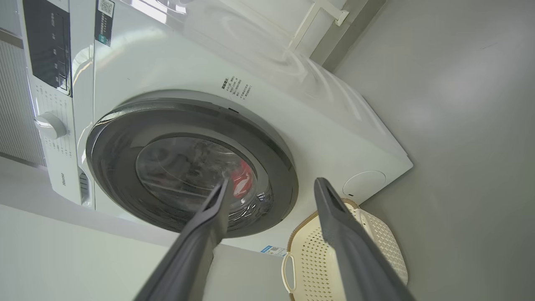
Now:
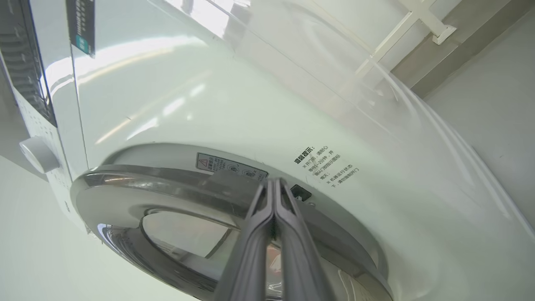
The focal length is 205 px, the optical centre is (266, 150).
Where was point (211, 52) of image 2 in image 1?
[177, 42]
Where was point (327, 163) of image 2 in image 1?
[236, 85]
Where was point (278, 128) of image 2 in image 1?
[211, 72]
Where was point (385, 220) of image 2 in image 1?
[272, 112]
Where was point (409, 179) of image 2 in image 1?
[271, 86]
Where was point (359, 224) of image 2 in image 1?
[261, 117]
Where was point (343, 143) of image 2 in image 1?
[239, 73]
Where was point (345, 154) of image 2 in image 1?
[243, 79]
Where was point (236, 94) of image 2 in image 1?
[190, 58]
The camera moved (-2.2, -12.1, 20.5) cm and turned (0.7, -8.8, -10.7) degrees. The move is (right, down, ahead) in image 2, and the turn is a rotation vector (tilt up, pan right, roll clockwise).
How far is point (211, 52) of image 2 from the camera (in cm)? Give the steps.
Match in image 1: (177, 42)
Lens distortion: small
Without the rotation = (177, 42) rotated by (-0.7, 8.8, 10.7) degrees = (232, 39)
Shift in x = 232 - 211 = 21 px
Pixels from centre = 232 - 266 = -34 px
Depth = (focal length * move right - pixels from centre * move ahead) / shift = (205 * (-2.2) - (-34) * 20.5) / 21 = (-451 - (-697)) / 21 = 246 / 21 = 11.7 cm
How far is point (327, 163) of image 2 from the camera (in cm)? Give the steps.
Match in image 1: (236, 85)
Lens distortion: small
Without the rotation = (236, 85) rotated by (-0.7, 8.8, 10.7) degrees = (280, 87)
Shift in y = 87 - 163 = -76 px
Pixels from centre = 87 - 150 = -63 px
Depth = (focal length * move down - pixels from centre * move ahead) / shift = (205 * (-12.1) - (-63) * 20.5) / (-76) = (-2480.5 - (-1291.5)) / (-76) = -1189 / (-76) = 15.6 cm
